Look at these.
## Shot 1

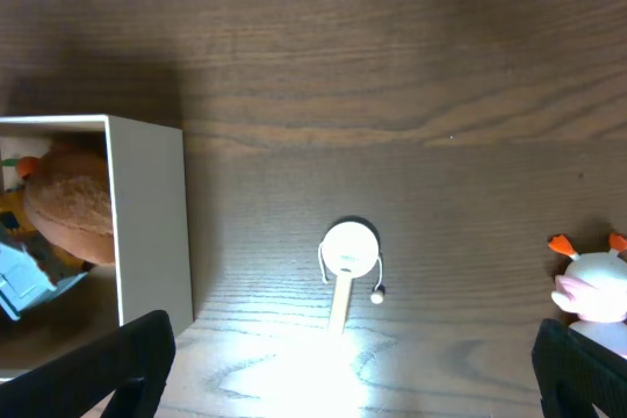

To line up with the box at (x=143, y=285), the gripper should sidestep left.
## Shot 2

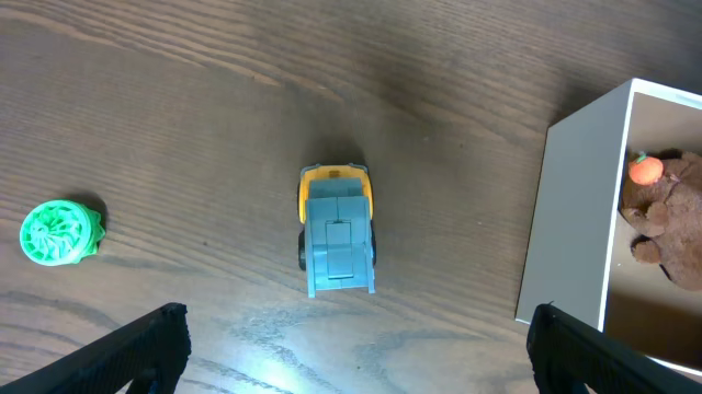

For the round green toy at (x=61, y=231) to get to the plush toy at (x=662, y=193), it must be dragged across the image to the right.
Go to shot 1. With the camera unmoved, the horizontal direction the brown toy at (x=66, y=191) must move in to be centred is right.
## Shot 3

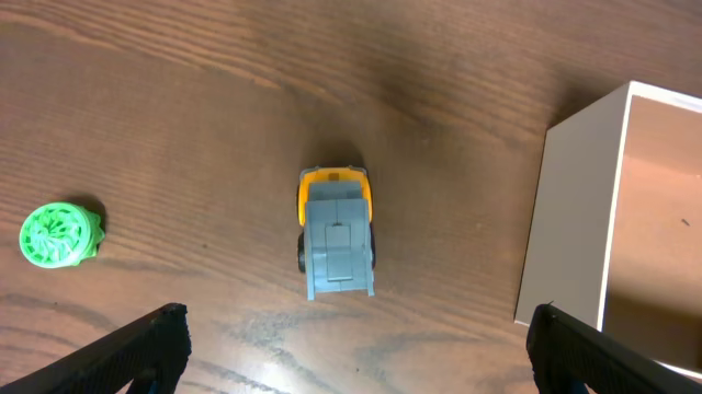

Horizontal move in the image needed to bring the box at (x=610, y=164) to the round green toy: left.
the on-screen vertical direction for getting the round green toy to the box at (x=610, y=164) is up
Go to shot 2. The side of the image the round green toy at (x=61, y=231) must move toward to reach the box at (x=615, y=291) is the right.
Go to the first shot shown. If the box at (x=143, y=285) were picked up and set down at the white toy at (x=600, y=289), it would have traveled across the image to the right.
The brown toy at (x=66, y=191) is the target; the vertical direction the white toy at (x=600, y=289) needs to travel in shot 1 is up.
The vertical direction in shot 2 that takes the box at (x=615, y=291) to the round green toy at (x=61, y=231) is up.
